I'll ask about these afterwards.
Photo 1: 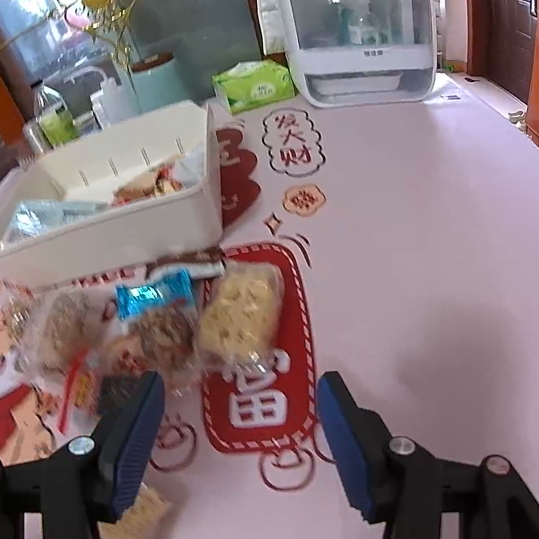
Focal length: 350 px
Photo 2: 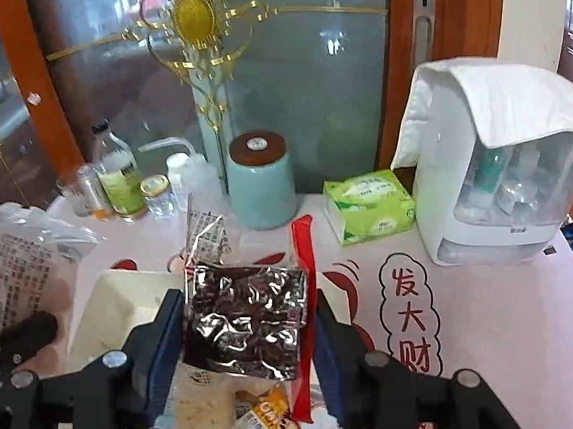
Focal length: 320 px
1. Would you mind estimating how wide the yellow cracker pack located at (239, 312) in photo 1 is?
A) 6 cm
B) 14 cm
A)
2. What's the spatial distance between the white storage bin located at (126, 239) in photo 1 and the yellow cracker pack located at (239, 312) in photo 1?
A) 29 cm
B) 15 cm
B)
